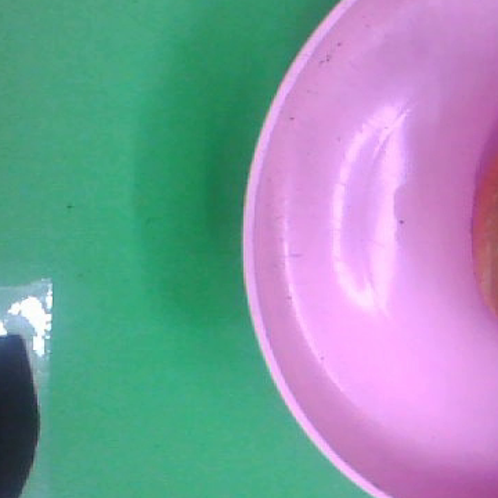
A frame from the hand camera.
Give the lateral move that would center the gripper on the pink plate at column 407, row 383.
1.9 inches right

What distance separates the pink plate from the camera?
9.5 inches

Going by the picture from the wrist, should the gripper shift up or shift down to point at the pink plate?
down

